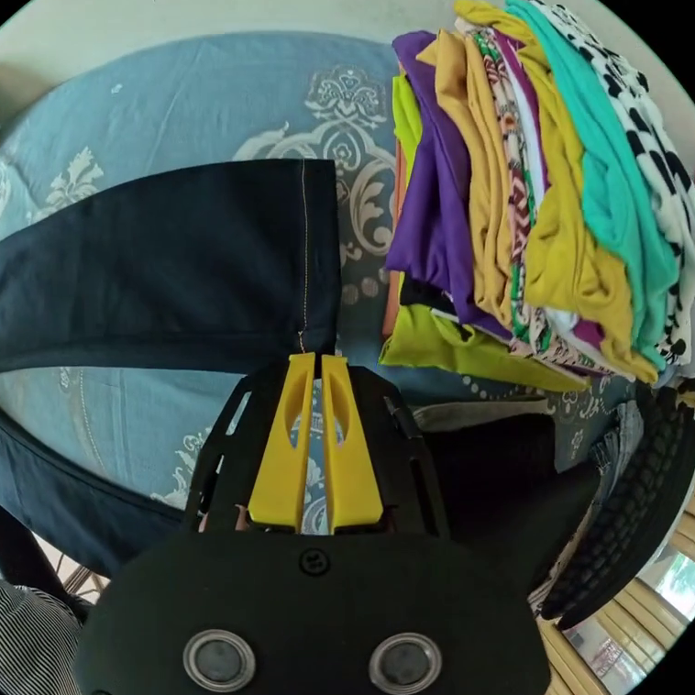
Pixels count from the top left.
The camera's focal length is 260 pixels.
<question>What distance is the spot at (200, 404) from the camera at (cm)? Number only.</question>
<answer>24.9</answer>
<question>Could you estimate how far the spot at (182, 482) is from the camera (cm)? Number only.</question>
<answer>24.5</answer>
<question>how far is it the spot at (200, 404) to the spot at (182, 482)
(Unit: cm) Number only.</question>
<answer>10.8</answer>
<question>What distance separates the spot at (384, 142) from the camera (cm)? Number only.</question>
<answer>27.9</answer>
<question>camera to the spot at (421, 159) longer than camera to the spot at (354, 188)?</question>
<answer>No.</answer>
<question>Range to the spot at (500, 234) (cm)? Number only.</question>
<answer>13.9</answer>
